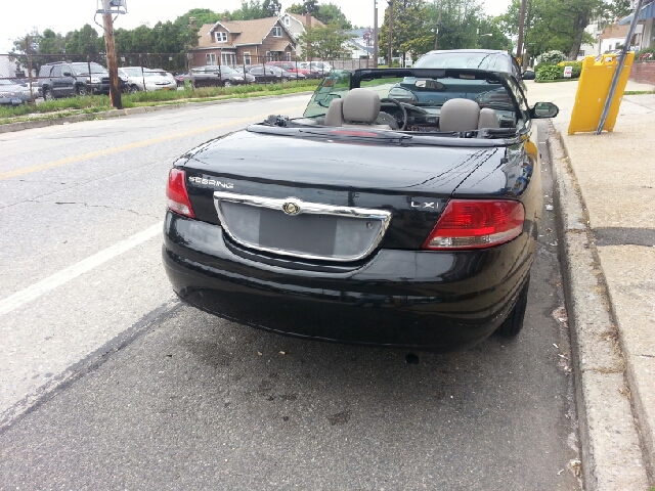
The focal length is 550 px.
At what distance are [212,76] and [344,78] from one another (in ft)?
103

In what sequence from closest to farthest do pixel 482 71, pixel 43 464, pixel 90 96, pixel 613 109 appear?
1. pixel 43 464
2. pixel 482 71
3. pixel 613 109
4. pixel 90 96

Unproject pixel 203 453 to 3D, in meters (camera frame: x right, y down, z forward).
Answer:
(-0.52, 0.87, 2.28)

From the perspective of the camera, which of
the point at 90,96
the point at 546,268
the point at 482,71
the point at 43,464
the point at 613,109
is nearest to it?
the point at 43,464

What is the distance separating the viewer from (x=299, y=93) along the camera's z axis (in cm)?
2673

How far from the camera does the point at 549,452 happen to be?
228cm

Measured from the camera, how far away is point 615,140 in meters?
8.61

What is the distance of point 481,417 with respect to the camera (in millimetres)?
2502

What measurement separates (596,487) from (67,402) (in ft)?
7.58

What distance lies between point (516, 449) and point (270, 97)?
23652 mm

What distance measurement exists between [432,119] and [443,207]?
7.26 ft

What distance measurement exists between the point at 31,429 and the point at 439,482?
5.81ft

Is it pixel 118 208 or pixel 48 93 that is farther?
pixel 48 93

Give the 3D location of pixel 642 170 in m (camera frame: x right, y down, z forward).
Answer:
(3.70, -0.88, 6.43)

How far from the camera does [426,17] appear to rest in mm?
59500

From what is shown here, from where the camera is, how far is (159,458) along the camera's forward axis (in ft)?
7.36

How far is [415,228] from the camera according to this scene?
2.20 meters

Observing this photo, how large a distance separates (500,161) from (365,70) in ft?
6.59

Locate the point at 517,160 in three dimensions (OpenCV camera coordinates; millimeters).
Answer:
(915, -412, 2637)

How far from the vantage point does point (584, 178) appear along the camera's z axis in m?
6.21

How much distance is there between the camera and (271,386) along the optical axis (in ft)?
8.97

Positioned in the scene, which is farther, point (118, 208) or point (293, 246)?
point (118, 208)

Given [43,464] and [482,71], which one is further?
[482,71]
